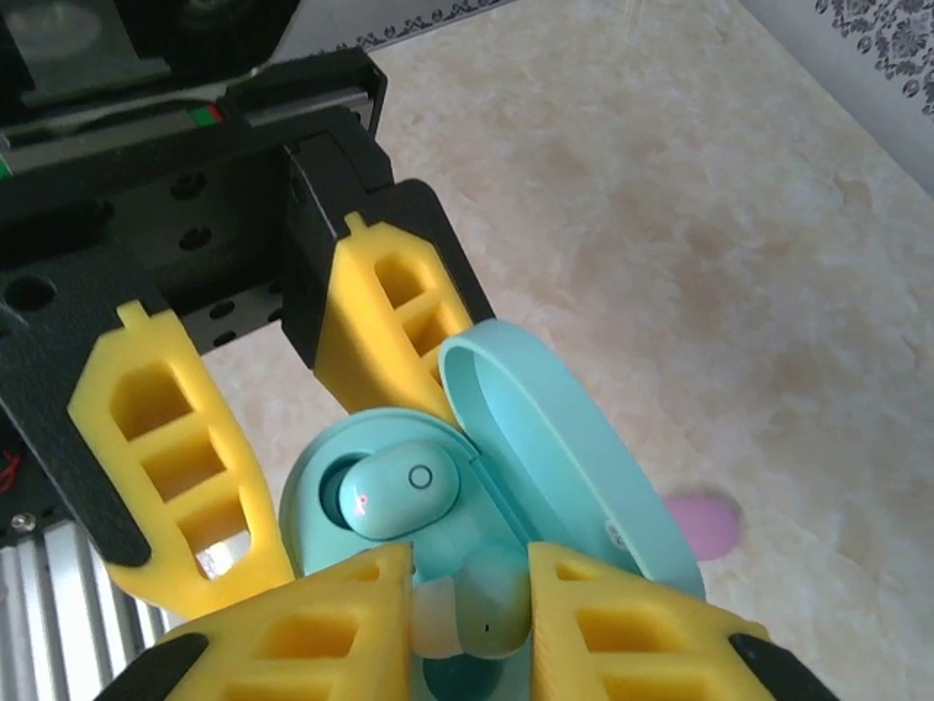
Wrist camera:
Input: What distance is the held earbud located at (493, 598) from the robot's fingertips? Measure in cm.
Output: 0.9 cm.
